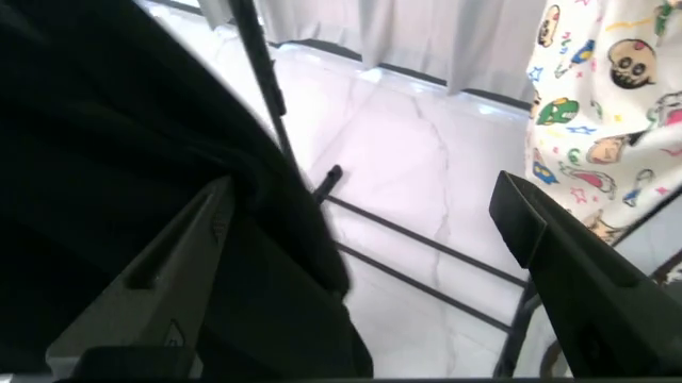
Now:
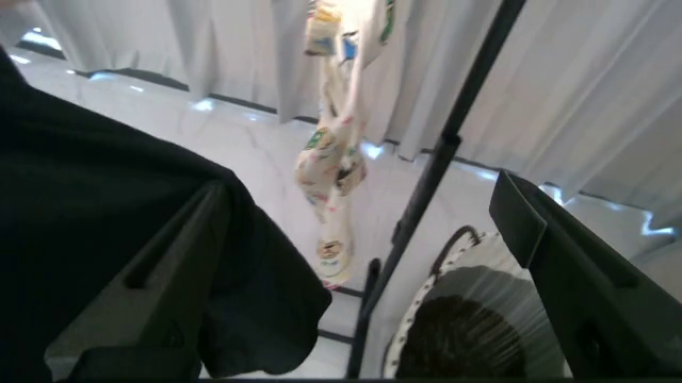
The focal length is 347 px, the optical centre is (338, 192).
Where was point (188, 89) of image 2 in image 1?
[360, 59]
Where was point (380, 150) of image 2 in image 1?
hidden
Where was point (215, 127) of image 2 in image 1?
[383, 96]
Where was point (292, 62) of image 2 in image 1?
[472, 28]
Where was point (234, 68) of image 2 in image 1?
[408, 37]
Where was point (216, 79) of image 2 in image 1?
[388, 48]
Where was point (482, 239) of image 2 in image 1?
out of view
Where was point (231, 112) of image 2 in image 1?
[399, 82]
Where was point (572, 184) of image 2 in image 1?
out of view
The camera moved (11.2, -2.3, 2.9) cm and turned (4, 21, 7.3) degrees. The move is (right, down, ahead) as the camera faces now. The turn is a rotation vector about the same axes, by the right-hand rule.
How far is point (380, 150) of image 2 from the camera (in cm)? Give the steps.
In image 1: hidden, so can't triangulate
Estimated depth ≈ 147.5 cm
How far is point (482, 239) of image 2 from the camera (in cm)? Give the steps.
In image 1: out of view, so can't triangulate
Estimated depth ≈ 71.0 cm
